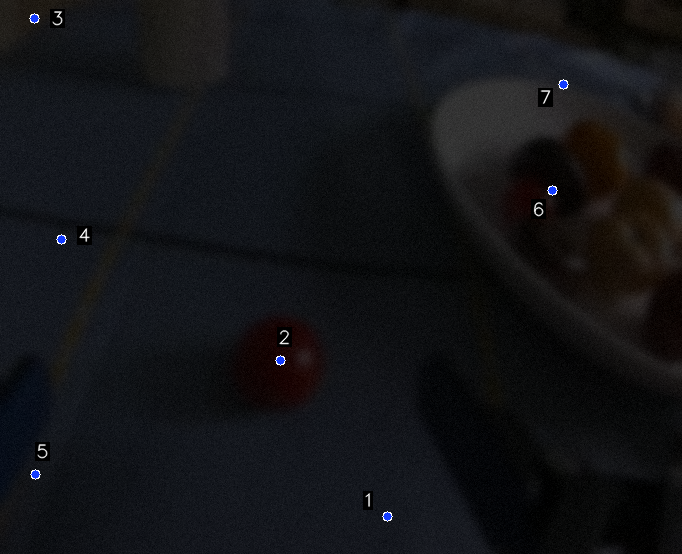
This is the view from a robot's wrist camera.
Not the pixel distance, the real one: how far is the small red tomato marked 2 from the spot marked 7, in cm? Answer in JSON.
{"value_cm": 43.2}
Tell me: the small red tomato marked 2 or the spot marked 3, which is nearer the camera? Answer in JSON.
{"value": "small red tomato marked 2"}
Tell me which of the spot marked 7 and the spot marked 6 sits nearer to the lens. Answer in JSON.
{"value": "spot marked 6"}
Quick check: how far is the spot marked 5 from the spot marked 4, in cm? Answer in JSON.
{"value_cm": 10.8}
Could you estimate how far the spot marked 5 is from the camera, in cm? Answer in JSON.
{"value_cm": 11.9}
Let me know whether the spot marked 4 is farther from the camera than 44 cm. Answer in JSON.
{"value": false}
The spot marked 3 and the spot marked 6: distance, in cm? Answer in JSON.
{"value_cm": 130.6}
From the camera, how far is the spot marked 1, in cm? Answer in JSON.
{"value_cm": 13.6}
